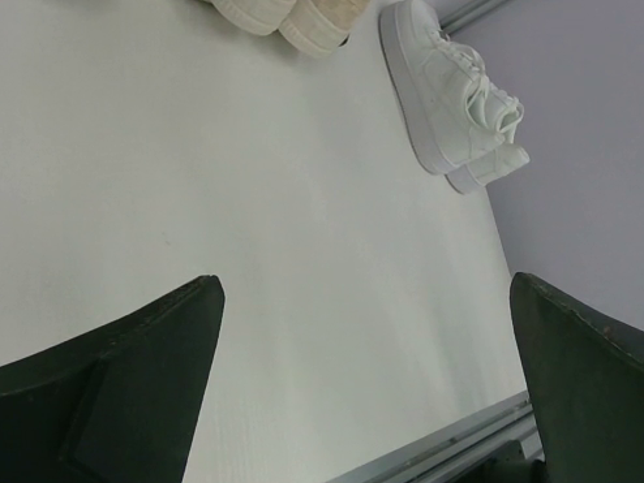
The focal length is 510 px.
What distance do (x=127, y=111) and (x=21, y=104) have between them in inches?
2.80

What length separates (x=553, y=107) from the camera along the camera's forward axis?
2.782 ft

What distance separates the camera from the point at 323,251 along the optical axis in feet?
1.64

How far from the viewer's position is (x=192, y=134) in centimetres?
42.3

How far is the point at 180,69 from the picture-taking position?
434 mm

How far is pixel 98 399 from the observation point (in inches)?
3.41

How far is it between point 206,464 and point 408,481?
23.9 cm

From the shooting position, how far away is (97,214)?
34.6 cm

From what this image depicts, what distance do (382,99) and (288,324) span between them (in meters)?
0.37

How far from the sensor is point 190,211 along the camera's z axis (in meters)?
0.40

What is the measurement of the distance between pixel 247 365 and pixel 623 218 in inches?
26.20

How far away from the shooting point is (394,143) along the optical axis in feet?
2.19

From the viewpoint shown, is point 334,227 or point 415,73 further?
point 415,73

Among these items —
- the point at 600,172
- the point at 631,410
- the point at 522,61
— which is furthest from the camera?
the point at 522,61

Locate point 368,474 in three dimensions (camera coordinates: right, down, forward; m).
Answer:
(0.042, 0.210, 0.462)

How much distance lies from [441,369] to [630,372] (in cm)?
53.8

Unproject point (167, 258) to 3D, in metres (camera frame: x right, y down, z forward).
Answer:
(-0.110, 0.012, 0.374)

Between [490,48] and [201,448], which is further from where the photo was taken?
[490,48]

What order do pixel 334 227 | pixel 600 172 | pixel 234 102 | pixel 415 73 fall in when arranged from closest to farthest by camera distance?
pixel 234 102, pixel 334 227, pixel 415 73, pixel 600 172

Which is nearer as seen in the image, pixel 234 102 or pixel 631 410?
pixel 631 410

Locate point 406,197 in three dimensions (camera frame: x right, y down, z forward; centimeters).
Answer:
(10.9, -5.7, 64.9)

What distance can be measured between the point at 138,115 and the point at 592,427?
0.38 metres

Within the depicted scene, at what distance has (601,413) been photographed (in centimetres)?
8.8
